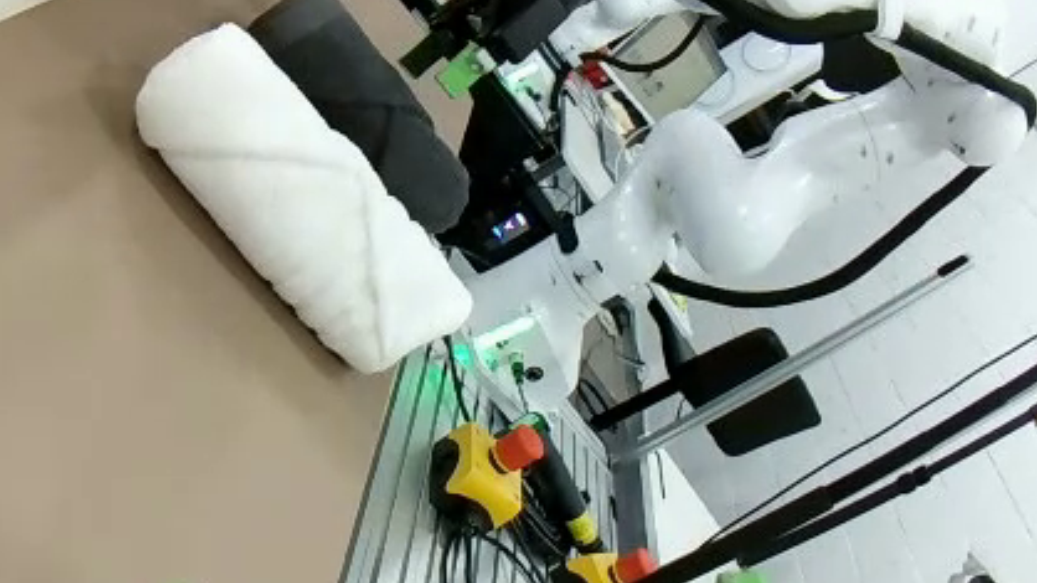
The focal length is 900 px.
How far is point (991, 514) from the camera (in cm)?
206.9
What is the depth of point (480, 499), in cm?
82.3
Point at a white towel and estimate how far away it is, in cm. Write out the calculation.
Location: (291, 192)
Edges: (172, 52), (422, 344)
Span in pixels = √((422 - 172)² + (344 - 52)²) = 384 px
True span ≈ 20.9 cm
Depth = focal length · true span / span in pixels = 900 · 20.9 / 384 = 49.0 cm
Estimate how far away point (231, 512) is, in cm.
38.4
